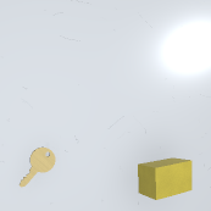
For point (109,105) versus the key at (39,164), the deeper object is point (109,105).
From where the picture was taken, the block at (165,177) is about 20.8 cm away.
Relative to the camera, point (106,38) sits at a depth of 23.3 cm.
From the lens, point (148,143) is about 23.8 cm away.
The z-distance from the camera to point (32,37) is 20.5 cm.
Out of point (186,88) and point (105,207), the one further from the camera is point (186,88).
